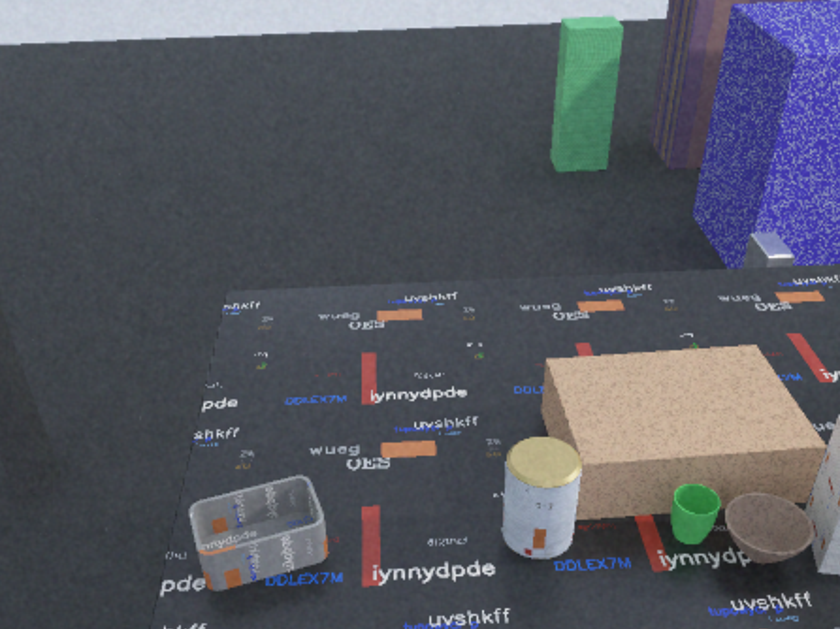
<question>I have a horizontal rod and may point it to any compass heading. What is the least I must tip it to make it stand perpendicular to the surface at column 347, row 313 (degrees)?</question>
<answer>roughly 90 degrees</answer>
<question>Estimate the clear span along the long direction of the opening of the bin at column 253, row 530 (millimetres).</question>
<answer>roughly 120 mm</answer>
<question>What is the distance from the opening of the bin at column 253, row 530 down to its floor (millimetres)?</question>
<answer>roughly 49 mm</answer>
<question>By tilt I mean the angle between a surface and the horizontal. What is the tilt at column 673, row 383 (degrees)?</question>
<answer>roughly 0 degrees</answer>
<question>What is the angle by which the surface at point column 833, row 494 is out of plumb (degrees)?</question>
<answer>roughly 0 degrees</answer>
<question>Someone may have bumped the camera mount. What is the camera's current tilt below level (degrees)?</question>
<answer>roughly 33 degrees</answer>
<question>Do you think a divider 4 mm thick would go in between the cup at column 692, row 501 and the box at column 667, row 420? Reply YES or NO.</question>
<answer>YES</answer>
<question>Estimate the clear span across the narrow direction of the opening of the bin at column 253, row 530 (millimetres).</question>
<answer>roughly 71 mm</answer>
